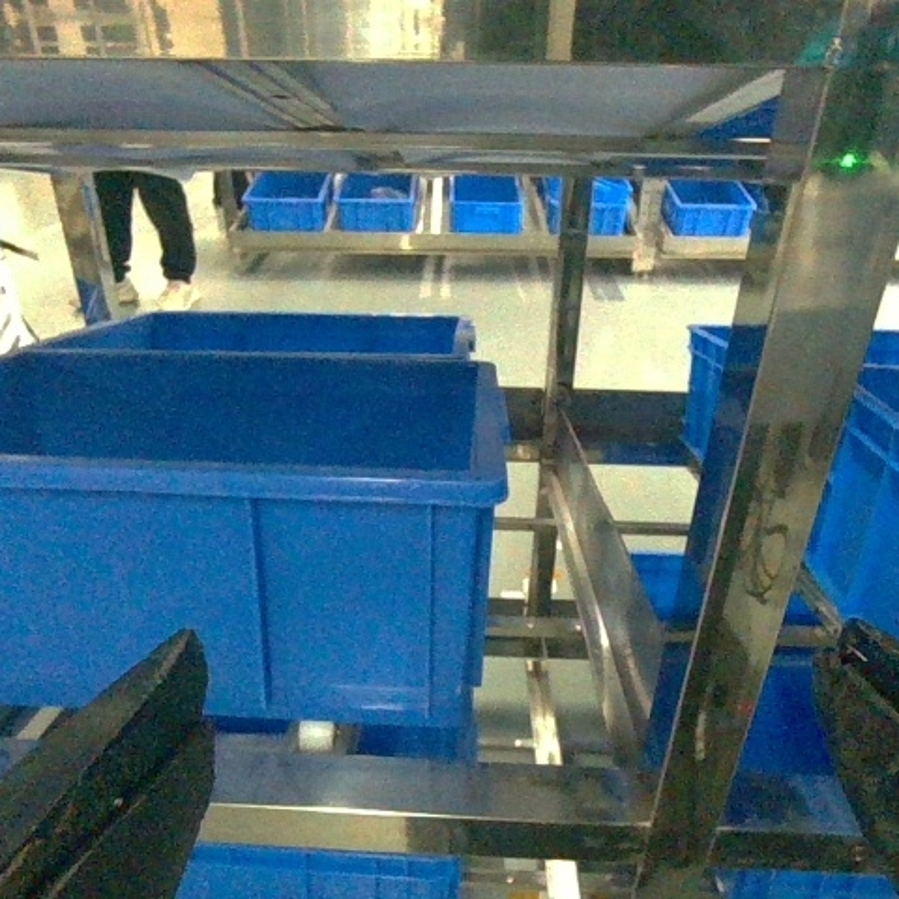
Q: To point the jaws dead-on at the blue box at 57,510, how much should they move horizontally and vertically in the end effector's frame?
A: Left: 23.1 centimetres / down: 16.5 centimetres.
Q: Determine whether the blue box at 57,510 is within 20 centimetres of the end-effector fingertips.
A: No.
